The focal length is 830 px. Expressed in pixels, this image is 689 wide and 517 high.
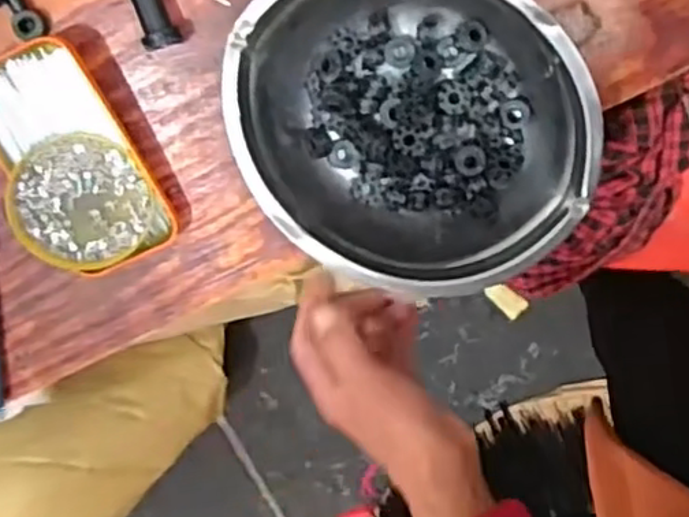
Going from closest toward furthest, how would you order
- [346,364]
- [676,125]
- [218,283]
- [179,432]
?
[346,364] < [218,283] < [676,125] < [179,432]

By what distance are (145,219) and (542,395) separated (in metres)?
1.011

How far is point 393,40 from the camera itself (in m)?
0.496

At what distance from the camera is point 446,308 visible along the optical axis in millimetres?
1386

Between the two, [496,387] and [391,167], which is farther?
[496,387]

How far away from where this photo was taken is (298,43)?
49.6cm

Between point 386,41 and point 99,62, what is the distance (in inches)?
7.10

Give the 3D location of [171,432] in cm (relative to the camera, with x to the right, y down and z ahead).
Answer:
(-25.3, 25.6, 127.5)

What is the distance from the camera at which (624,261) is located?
0.770 m

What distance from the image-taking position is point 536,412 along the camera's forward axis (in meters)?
1.401

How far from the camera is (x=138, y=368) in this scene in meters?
1.217

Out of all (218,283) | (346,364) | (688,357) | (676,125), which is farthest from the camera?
(688,357)

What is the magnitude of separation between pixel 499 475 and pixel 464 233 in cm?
98.9

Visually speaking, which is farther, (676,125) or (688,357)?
(688,357)

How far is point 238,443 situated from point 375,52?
1.128m

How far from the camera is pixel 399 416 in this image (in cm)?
46.8

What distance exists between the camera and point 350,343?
48.0cm

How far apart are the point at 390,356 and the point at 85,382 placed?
0.725 m

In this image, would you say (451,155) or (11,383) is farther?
(11,383)

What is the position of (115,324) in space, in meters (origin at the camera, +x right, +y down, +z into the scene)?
(-0.153, 0.044, 0.581)

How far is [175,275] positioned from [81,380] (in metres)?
0.659

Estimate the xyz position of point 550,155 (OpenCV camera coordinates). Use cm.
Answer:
(12.9, -6.5, 50.4)

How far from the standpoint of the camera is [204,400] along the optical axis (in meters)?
1.291
